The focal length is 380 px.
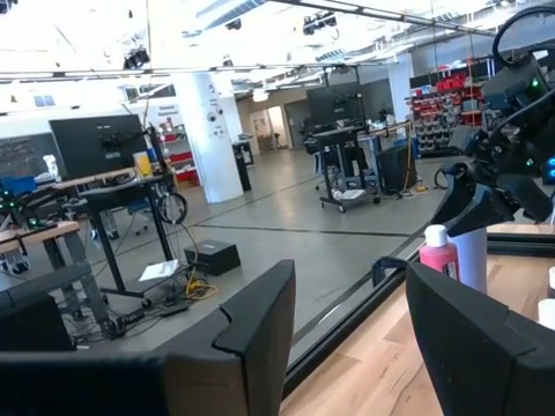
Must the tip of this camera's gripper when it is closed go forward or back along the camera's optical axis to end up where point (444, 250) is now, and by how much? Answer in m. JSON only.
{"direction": "forward", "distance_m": 0.359}

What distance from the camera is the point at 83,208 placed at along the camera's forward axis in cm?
274.5

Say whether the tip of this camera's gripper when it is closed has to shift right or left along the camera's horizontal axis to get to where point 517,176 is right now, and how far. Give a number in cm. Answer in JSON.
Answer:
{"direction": "right", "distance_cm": 25.0}

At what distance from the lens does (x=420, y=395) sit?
38.4 centimetres

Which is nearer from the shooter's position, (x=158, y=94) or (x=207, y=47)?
(x=207, y=47)

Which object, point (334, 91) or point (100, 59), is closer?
point (334, 91)

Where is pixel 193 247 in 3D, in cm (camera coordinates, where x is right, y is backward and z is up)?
(-75.5, -353.1, -36.6)

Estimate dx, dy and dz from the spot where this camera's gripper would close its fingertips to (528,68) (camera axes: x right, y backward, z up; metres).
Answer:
(0.265, -0.290, 0.180)

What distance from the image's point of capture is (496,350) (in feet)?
0.193

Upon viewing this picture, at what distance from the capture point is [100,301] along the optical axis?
259.6 cm

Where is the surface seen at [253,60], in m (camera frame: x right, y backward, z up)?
(-0.306, -5.130, 1.993)

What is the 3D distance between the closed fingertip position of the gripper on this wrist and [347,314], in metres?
0.501

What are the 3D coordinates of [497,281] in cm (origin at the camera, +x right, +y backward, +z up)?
(36.8, -58.7, -12.3)

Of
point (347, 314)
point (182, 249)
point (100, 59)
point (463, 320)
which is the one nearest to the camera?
point (463, 320)

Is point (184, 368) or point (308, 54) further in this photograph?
point (308, 54)

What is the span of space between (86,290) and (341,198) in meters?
2.486

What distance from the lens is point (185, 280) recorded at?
3207mm

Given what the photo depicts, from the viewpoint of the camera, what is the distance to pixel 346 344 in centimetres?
50.9

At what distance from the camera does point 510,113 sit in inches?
16.39

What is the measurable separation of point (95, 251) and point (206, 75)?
267.3 cm

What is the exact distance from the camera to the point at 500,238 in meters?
0.716

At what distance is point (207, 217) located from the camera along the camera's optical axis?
4.880 metres

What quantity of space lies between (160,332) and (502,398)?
2.695m

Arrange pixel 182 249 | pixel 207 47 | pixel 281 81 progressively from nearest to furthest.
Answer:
pixel 182 249 → pixel 207 47 → pixel 281 81

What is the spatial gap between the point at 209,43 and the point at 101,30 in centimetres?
124.5

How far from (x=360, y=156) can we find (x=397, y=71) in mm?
1675

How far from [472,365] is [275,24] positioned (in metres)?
5.553
